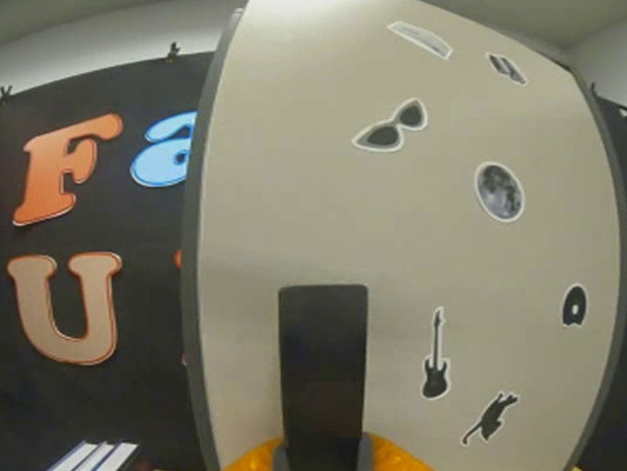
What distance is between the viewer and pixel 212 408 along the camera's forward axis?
0.524 feet

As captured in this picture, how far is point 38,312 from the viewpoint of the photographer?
2.285 ft

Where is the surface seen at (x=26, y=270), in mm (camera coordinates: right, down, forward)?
(-659, 48, 707)

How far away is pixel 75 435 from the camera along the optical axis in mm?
672

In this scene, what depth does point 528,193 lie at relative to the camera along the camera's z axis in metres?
0.252

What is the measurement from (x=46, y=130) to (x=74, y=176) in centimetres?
22.4

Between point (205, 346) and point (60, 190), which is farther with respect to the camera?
point (60, 190)

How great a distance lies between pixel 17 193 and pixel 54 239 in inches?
8.38

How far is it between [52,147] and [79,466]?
810mm

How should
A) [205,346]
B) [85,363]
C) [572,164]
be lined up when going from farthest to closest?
[85,363]
[572,164]
[205,346]

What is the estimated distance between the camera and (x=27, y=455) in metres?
0.640

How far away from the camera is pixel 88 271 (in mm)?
712

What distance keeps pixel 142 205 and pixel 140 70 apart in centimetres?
45.4

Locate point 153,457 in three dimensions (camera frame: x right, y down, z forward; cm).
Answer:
(-37.5, 54.9, 67.6)

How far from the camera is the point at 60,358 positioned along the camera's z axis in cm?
68.8

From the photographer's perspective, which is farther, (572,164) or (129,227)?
(129,227)

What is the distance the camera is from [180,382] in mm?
702

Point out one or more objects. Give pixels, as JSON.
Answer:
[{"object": "dark vertical handle", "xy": [322, 379]}, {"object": "cabinet door", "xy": [389, 226]}]
